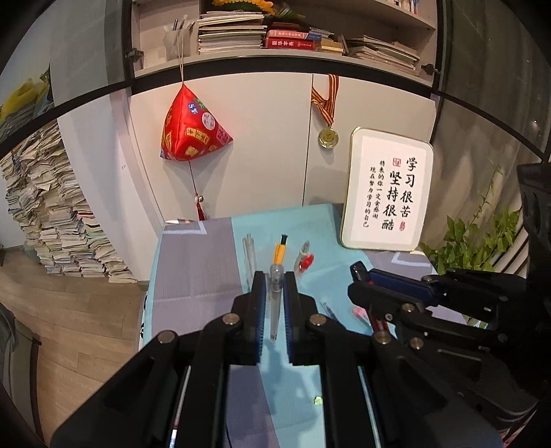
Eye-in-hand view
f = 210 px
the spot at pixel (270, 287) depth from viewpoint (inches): 5.0
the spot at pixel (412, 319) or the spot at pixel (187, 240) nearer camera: spot at pixel (412, 319)
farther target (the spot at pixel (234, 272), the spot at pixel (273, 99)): spot at pixel (273, 99)
